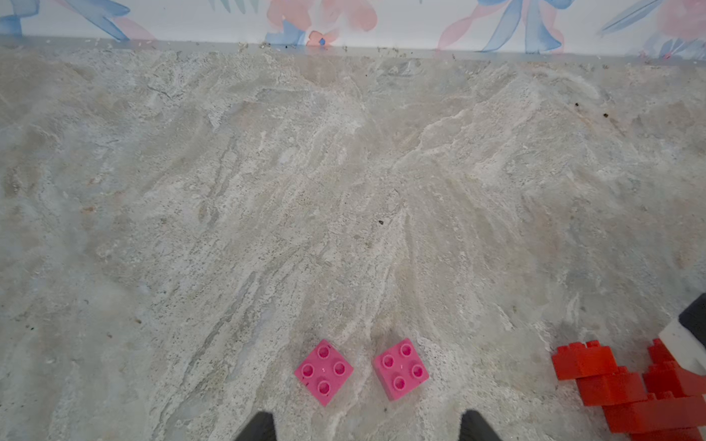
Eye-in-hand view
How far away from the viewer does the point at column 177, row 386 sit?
25.1cm.
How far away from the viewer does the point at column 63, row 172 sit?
32.5cm.
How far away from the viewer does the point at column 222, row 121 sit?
36.7cm.
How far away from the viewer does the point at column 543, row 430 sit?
25.2cm.
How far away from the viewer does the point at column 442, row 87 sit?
42.1cm.
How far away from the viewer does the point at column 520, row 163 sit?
37.6cm.
